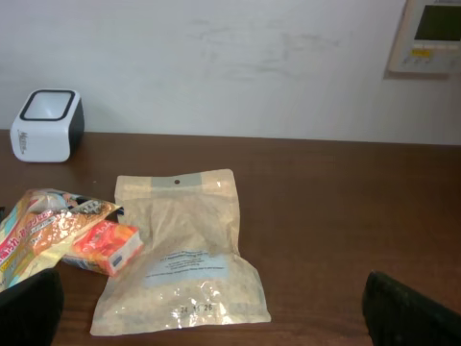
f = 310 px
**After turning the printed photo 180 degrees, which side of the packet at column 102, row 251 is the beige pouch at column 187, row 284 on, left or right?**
Left.

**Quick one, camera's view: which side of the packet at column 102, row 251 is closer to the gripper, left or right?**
Right.

